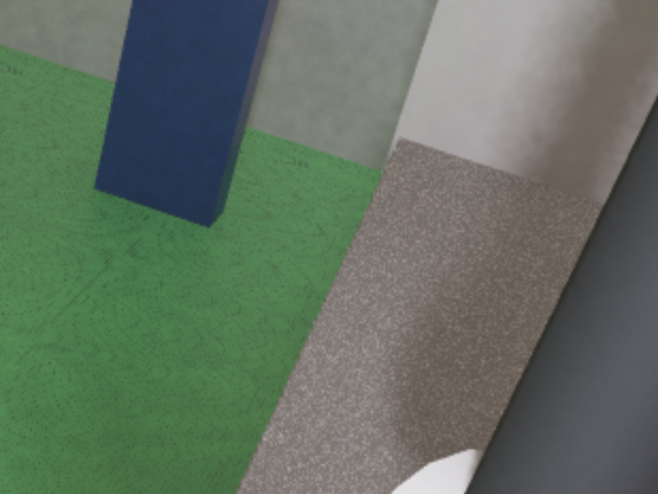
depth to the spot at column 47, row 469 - 6.2 feet.
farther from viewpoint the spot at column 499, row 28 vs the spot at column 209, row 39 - The spot at column 209, row 39.
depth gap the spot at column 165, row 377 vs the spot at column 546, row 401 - 5.9 feet.
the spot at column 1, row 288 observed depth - 7.9 feet.
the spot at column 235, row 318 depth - 8.6 feet.
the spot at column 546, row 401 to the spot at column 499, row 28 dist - 4.7 feet.
